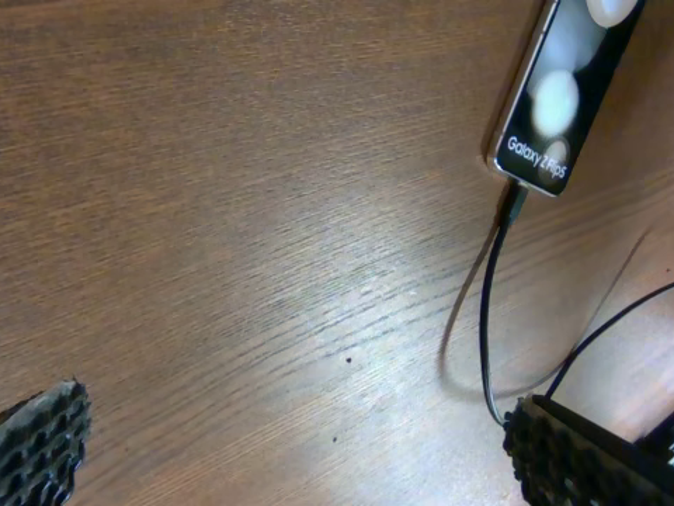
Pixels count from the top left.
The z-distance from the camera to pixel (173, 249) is 167 mm.
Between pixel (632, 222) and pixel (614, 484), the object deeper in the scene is pixel (632, 222).
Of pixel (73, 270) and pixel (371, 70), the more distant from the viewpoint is pixel (371, 70).
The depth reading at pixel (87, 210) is 147 mm.
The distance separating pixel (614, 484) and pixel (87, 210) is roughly 154 mm.
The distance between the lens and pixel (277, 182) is 182 mm.
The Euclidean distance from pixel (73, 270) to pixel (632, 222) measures 377 mm.
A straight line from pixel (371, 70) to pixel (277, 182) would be 61 mm long.
